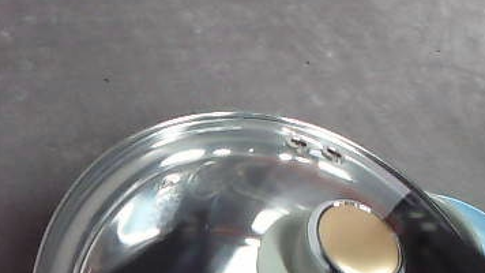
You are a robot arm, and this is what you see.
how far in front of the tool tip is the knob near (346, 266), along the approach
Roughly 9.4 cm
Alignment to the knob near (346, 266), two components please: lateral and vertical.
Right 1.5 cm, down 7.6 cm
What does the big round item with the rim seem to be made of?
It seems to be made of clear, shiny glass or plastic, with a metallic-looking rim.
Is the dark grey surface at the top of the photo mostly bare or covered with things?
It is mostly bare, with only a few tiny dark specks.
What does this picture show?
A shiny, round, lid-like object with a gold-topped knob sits on a dark grey surface, with a bit of something blue at the right edge.
